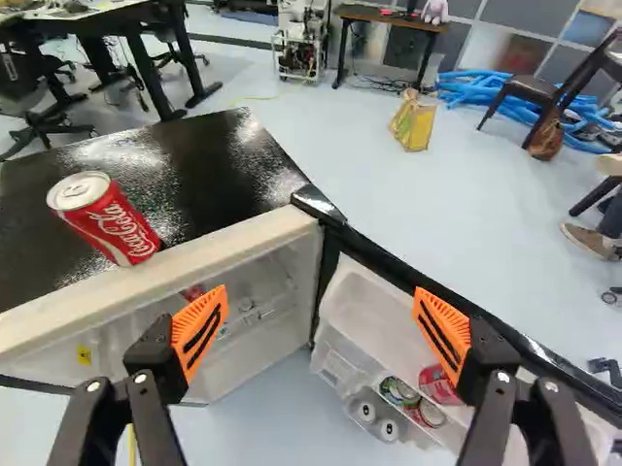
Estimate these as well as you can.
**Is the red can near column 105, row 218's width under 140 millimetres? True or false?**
True.

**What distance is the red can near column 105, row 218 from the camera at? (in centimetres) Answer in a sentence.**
The camera is separated from the red can near column 105, row 218 by 24.4 centimetres.

